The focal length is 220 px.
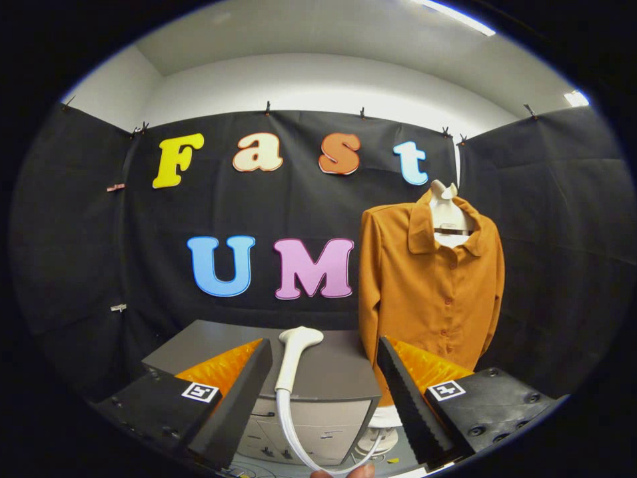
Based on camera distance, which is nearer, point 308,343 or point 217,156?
point 308,343

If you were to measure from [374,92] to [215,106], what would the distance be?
94.6 centimetres

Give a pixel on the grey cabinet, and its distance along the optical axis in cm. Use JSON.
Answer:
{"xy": [328, 379], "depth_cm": 35.6}

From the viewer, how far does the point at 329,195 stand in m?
0.978

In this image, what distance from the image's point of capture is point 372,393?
0.298 metres

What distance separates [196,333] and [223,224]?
1.803 ft

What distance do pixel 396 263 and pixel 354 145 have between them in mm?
815

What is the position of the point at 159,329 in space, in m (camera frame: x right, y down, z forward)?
(-0.880, 0.548, 0.854)

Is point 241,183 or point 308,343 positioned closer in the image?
point 308,343

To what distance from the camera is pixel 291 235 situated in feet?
3.123

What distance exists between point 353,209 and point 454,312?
2.288 ft

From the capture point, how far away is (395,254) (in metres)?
0.436

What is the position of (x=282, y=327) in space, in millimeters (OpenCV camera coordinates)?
(-171, 472, 939)

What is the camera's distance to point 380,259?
0.442 metres

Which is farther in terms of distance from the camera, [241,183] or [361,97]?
[361,97]

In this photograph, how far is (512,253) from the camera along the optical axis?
2.251 feet

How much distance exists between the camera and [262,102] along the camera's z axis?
3.045ft

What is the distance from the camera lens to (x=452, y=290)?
1.393 ft
